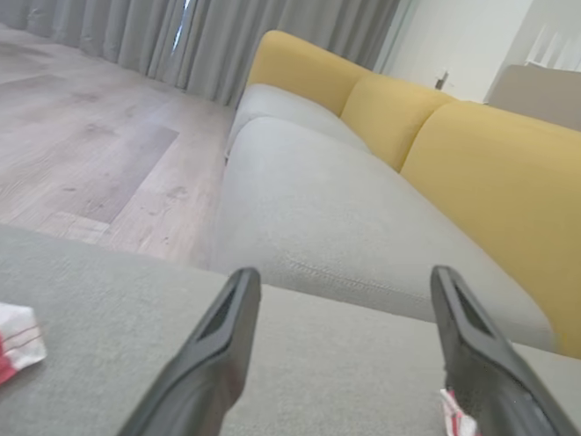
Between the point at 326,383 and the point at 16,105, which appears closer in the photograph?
the point at 326,383

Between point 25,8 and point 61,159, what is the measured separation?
238.2cm

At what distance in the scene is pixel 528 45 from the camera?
1.721 metres

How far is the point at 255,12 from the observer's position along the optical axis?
331.2 centimetres

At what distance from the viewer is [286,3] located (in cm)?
330.5

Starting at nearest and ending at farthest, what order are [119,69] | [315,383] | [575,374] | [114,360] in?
[114,360], [315,383], [575,374], [119,69]

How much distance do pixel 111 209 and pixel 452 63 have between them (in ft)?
5.908

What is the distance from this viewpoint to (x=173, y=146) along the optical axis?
6.517 ft

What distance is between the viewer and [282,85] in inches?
106.79

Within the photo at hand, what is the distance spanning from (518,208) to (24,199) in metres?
1.198

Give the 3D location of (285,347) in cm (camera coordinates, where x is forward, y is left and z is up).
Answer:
(30.7, 0.3, -9.4)

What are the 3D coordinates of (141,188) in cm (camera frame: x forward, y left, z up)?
(145.1, 47.0, 9.1)

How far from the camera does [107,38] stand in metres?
3.285

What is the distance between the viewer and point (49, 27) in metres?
3.231

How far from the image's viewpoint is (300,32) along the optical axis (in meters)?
3.375

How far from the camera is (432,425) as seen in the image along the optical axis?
272 millimetres

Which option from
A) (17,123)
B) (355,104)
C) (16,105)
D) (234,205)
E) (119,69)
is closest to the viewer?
(234,205)

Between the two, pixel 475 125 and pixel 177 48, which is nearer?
pixel 475 125

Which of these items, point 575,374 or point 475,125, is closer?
point 575,374

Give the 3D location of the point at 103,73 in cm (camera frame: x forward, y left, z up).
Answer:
(289.6, 116.2, 90.3)

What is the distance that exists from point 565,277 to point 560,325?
0.306ft

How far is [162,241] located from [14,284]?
0.904 metres

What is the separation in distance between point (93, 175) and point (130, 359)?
4.265 feet
